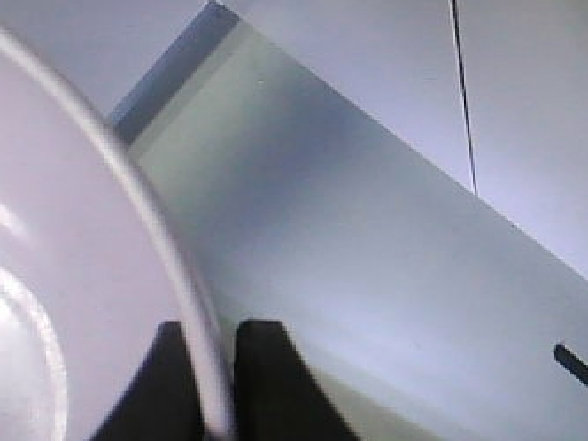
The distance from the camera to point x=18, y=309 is 6 in.
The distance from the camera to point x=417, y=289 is 44 in.
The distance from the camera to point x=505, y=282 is 44 in.
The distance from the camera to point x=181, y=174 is 48 in.
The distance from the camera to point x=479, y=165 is 37 in.
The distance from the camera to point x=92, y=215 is 5 in.
